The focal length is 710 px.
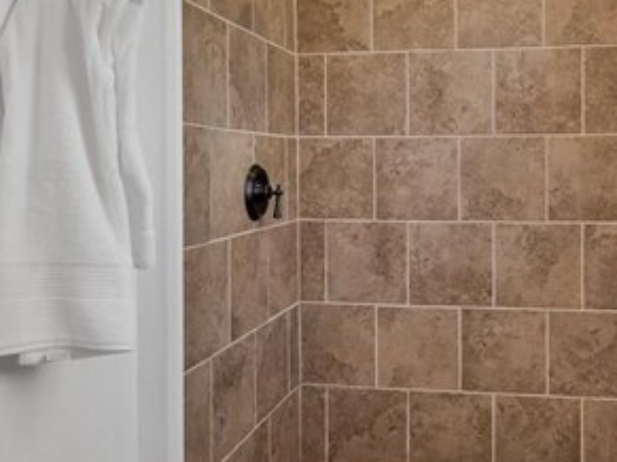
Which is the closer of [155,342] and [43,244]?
[43,244]

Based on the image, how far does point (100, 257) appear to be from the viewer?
1.15 meters

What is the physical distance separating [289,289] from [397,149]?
2.05ft

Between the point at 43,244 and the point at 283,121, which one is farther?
the point at 283,121

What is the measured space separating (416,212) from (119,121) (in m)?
1.44

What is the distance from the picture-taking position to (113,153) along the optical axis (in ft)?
3.94

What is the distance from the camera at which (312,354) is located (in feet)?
8.65

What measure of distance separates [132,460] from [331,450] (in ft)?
3.88

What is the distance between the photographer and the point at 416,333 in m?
2.53

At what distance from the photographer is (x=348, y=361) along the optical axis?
8.54 ft

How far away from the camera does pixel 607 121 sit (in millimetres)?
2291

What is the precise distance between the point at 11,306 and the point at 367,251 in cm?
160

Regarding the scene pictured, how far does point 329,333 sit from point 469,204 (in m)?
0.70

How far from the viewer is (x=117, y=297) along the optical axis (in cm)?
116

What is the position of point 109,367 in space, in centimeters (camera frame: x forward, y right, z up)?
(149, -40, -27)

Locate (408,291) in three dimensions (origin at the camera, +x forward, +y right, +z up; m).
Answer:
(2.52, 0.36, -0.21)

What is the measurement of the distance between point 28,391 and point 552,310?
1.75 m

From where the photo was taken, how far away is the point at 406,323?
100.0 inches

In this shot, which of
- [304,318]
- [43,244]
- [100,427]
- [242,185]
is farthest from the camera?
[304,318]

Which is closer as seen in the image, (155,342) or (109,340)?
(109,340)

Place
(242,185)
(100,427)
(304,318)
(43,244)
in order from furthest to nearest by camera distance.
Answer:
(304,318) → (242,185) → (100,427) → (43,244)

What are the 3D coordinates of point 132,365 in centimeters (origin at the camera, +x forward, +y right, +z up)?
(159, -38, -29)

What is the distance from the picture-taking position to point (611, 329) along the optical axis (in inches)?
93.1
